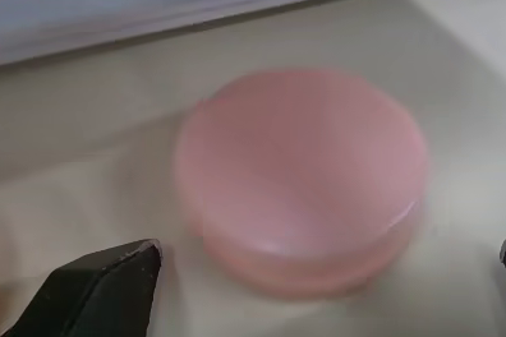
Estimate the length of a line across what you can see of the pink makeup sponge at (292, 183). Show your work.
Real span ≈ 4.9 cm
Endpoints: (175, 183), (426, 183)
Apparent span = 426 - 175 = 251 px
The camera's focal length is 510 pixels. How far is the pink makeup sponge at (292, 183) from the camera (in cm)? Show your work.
Depth = focal length · real span / apparent span = 510 · 4.9 / 251 = 10.0 cm
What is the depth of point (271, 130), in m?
0.101
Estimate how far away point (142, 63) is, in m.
0.144
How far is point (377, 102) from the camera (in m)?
0.109
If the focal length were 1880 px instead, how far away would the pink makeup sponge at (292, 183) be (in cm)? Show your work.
Depth = focal length · real span / apparent span = 1880 · 4.9 / 251 = 36.7 cm
